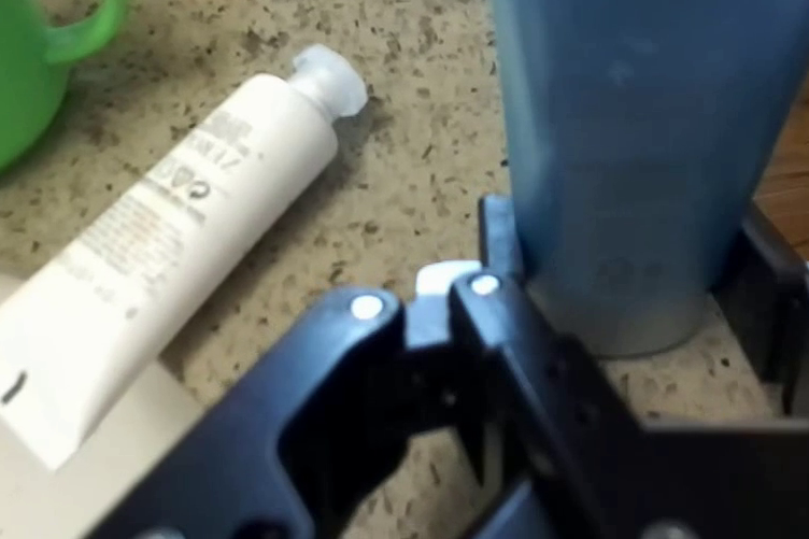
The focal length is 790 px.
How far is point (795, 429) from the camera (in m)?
0.096
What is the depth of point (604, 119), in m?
0.122
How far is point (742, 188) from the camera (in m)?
0.138
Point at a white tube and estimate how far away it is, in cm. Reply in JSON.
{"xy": [54, 355], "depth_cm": 16.9}
